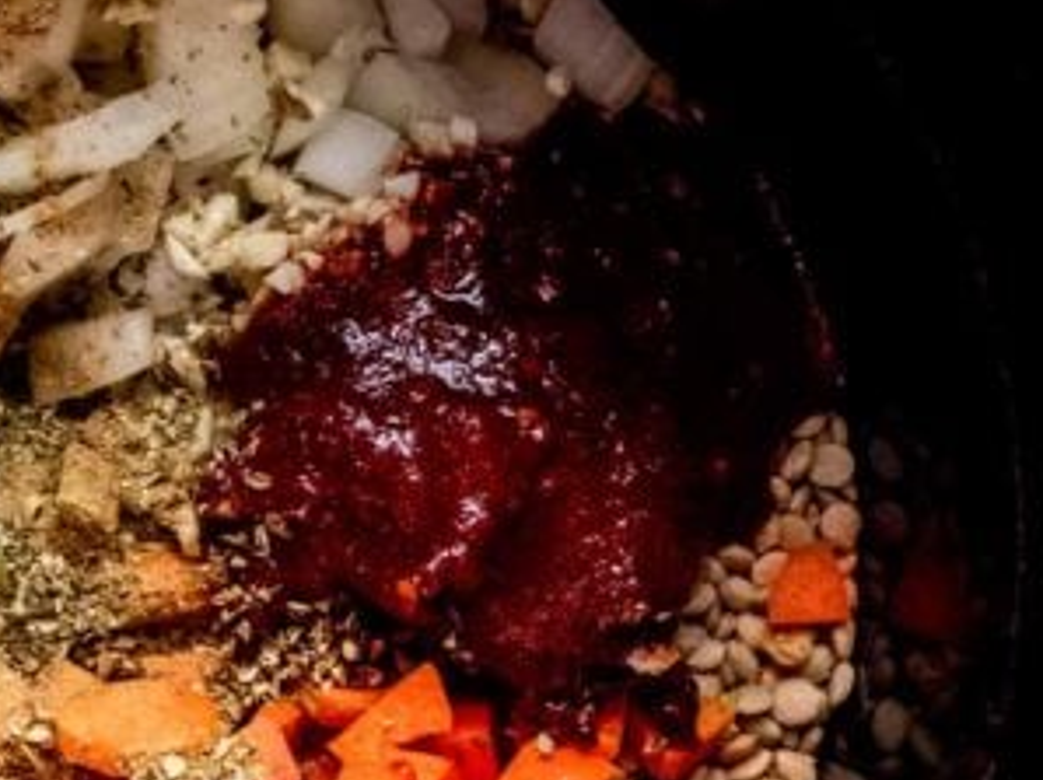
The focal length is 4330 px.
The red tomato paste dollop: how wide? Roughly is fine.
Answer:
Probably around 0.08 m.
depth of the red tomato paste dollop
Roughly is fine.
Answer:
I'd estimate 0.56 m.
